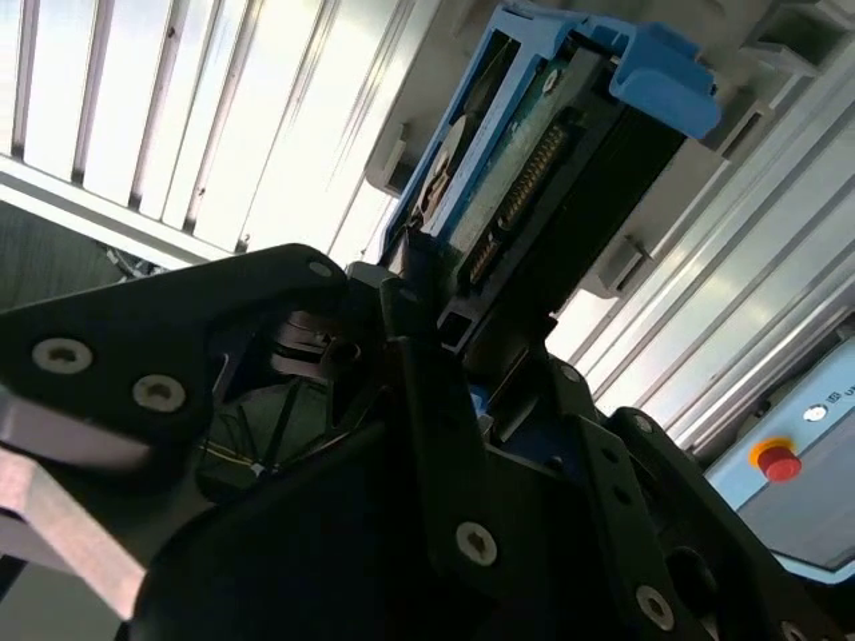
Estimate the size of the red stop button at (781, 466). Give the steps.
Actual span: about 3.0 cm
Edge pixels: (768, 448), (790, 479)
Span in pixels = sqrt((790 - 768)^2 + (479 - 448)^2) = 38 px
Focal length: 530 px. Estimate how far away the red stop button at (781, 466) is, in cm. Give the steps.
Distance from the camera = focal length * actual span / span in pixels = 530 * 3.0 / 38 = 41.8 cm
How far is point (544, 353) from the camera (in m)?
0.13
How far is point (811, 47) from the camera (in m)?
0.29
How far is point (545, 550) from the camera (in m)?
0.08
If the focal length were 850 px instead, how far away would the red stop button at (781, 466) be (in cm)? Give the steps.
Distance from the camera = focal length * actual span / span in pixels = 850 * 3.0 / 38 = 67.1 cm
